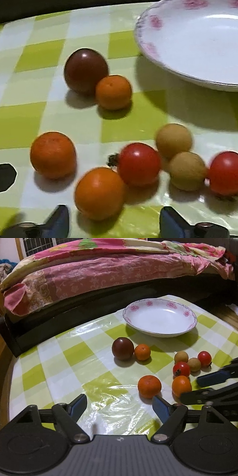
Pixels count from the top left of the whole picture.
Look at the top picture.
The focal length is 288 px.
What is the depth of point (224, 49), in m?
0.266
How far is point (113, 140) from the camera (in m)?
0.226
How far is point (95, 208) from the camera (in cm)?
17.2
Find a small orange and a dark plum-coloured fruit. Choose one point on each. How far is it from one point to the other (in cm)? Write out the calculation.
Small orange: pixel (113, 92), depth ≈ 23.3 cm
Dark plum-coloured fruit: pixel (86, 70), depth ≈ 24.3 cm
Gap in the image plane ≈ 3.2 cm
Depth gap = 24.3 − 23.3 = 1.0 cm
Distance = √(gap in the image plane² + depth gap²) = √(3.2² + 1.0²) = 3.4 cm
